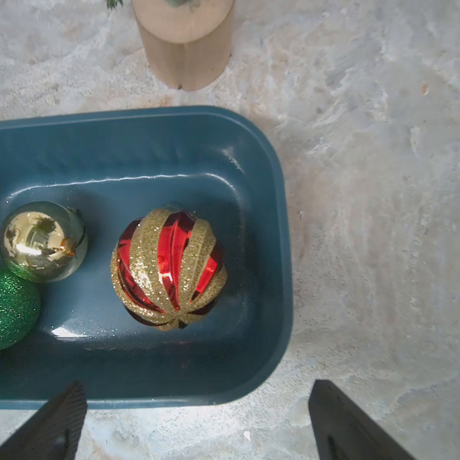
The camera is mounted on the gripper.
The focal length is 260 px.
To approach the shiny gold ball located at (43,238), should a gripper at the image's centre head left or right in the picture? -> left
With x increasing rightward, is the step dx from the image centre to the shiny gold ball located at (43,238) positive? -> no
